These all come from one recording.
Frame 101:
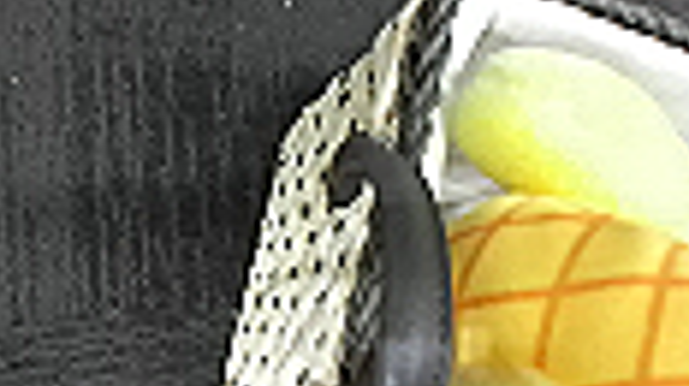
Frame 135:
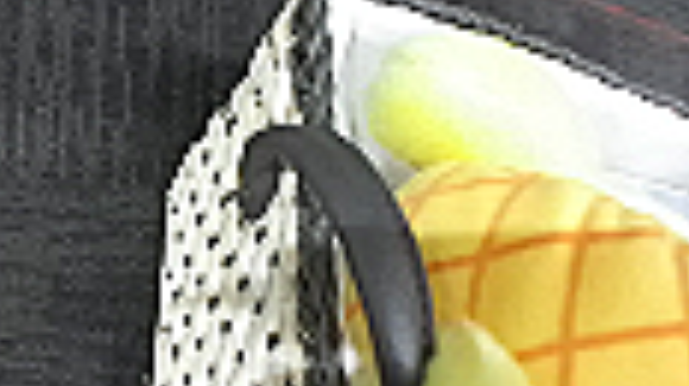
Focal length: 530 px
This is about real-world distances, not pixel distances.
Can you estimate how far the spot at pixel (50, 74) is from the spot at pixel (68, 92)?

roughly 1.3 centimeters

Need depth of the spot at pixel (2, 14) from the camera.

roughly 29.1 centimeters

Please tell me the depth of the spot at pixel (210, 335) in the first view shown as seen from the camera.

roughly 29.4 centimeters

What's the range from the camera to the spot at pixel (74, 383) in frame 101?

roughly 26.1 centimeters

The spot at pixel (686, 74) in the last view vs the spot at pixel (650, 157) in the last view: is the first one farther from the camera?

yes

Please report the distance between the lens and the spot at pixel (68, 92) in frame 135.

roughly 30.4 centimeters

